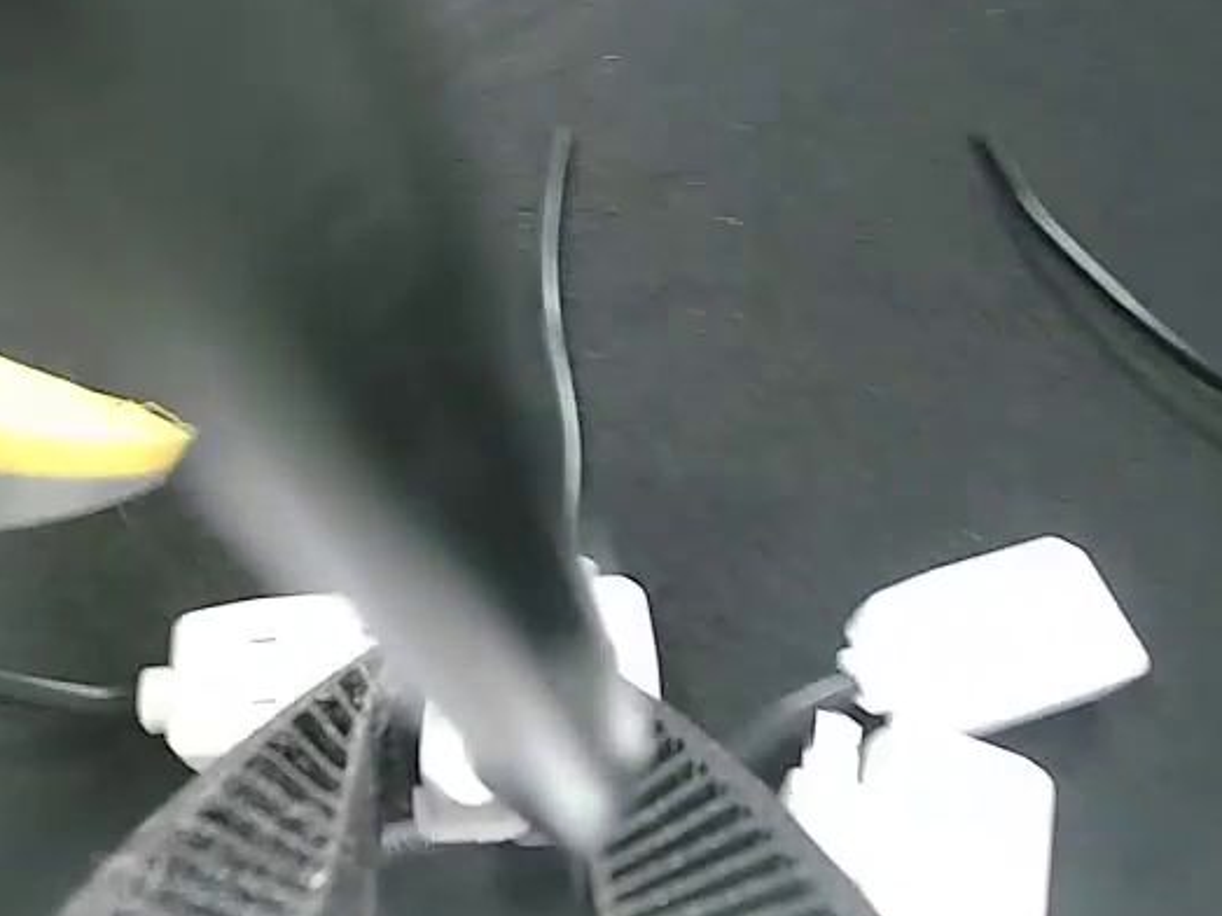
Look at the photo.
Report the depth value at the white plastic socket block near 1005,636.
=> 208 millimetres
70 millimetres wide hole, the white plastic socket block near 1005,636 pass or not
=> yes
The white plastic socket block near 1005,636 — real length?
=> 57 millimetres
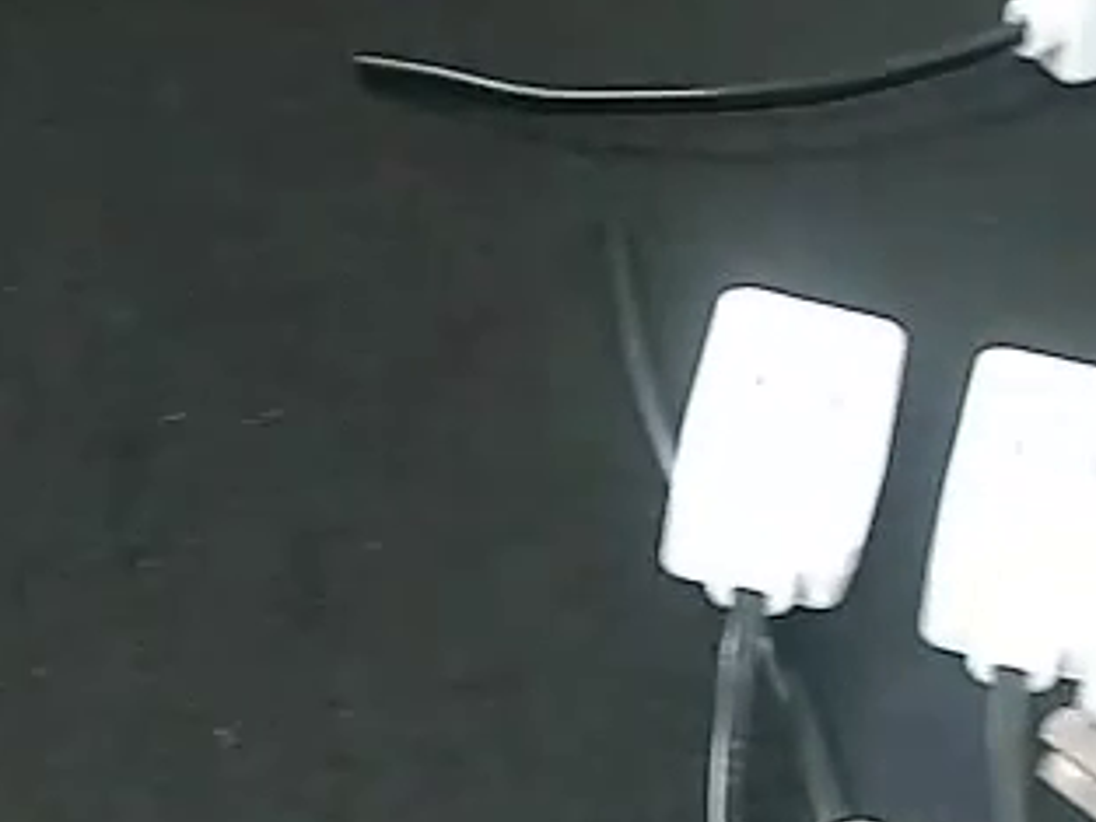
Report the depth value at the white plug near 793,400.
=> 242 millimetres
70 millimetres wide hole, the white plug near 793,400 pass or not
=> yes
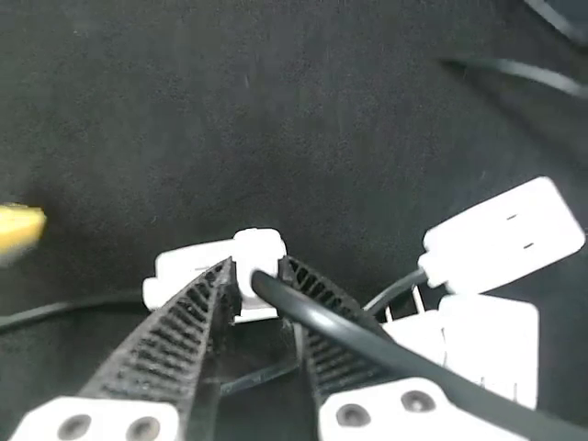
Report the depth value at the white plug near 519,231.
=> 153 millimetres
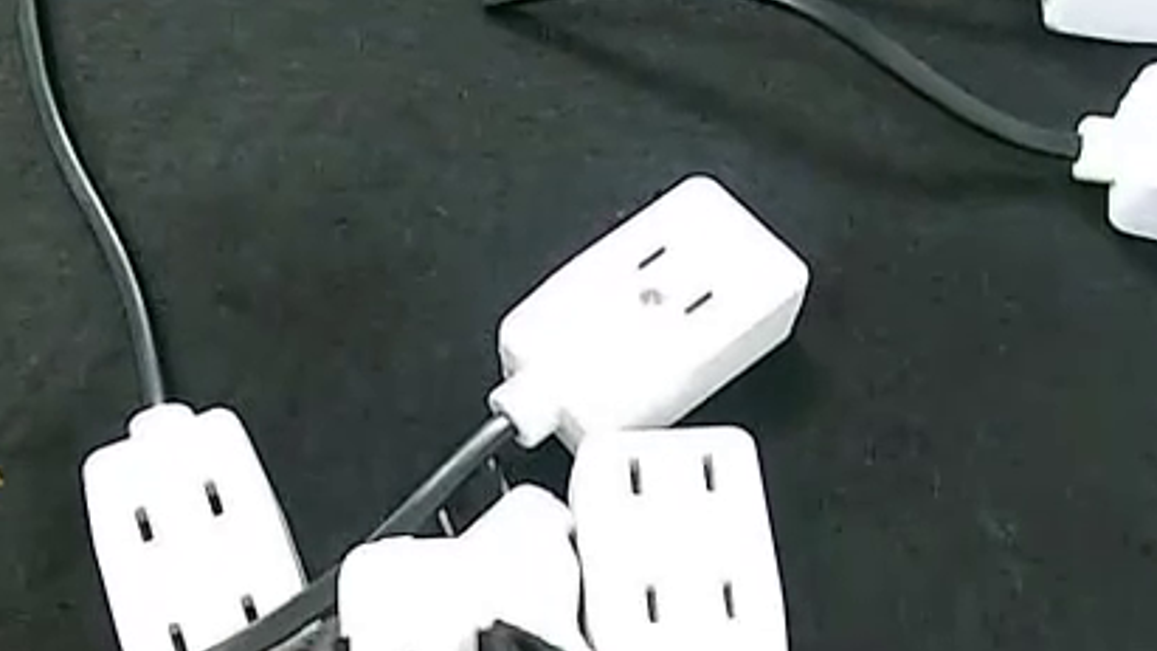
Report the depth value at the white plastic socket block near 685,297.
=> 214 millimetres
